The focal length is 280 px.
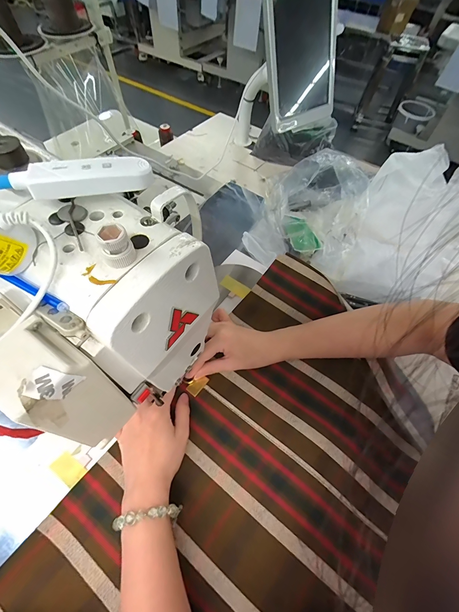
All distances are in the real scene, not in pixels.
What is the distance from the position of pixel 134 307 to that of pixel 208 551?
294 millimetres

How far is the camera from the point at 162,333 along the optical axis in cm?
20.4

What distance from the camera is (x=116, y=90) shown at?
81.3 centimetres

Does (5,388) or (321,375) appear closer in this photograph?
(5,388)

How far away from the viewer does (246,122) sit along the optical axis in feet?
2.311

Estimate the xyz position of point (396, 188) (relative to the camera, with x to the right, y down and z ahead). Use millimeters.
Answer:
(328, -231, 553)

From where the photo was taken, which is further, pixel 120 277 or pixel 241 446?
pixel 241 446

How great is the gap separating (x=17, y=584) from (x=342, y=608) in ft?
1.080

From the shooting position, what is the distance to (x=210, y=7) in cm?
190.8

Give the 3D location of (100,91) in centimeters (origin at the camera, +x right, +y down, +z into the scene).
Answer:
(-35.6, -59.3, 77.9)

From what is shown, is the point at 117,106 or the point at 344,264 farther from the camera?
the point at 117,106

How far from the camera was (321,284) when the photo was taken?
1.526 feet

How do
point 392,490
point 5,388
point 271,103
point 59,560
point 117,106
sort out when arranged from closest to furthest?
1. point 5,388
2. point 59,560
3. point 392,490
4. point 271,103
5. point 117,106

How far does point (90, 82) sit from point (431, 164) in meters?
0.848

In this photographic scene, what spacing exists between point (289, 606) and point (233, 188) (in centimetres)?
65.6

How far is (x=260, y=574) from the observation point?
287mm

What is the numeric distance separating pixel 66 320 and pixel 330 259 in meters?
0.462

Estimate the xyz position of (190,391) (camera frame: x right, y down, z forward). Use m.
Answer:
(-0.054, 0.117, 0.385)

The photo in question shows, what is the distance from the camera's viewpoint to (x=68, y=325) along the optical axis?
0.160 m

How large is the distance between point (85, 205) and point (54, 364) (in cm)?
11.6

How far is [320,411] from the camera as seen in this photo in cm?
37.6

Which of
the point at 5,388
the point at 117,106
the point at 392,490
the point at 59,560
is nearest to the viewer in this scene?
the point at 5,388

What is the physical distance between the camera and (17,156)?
0.699 feet
